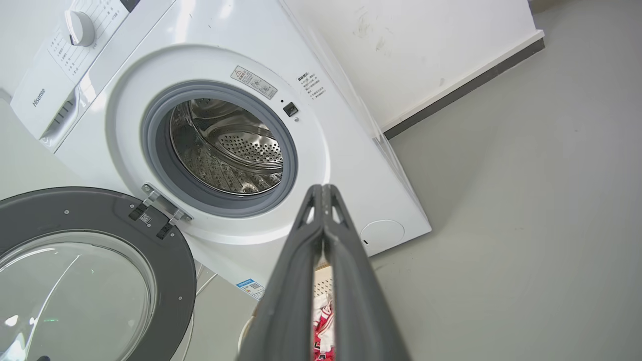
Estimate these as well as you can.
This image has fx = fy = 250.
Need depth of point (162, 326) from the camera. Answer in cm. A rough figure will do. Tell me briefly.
From the viewpoint of this photo, point (162, 326) is 55 cm away.
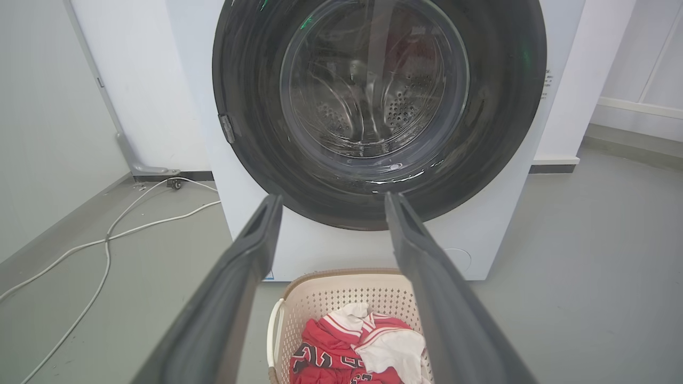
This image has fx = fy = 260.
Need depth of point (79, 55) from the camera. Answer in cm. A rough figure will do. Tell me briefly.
From the viewpoint of this photo, point (79, 55) is 91 cm away.
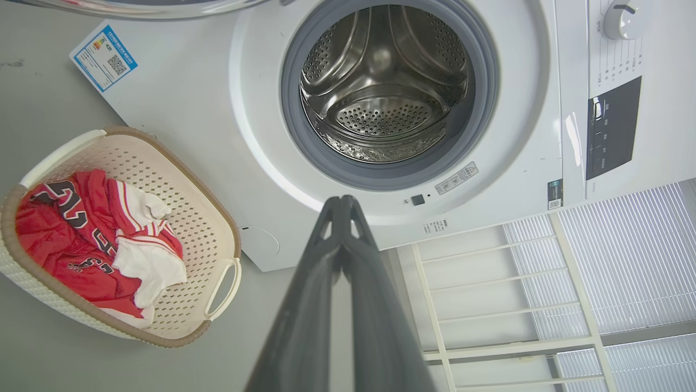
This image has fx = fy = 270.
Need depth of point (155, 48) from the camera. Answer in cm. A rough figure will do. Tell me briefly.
From the viewpoint of this photo, point (155, 48) is 41 cm away.
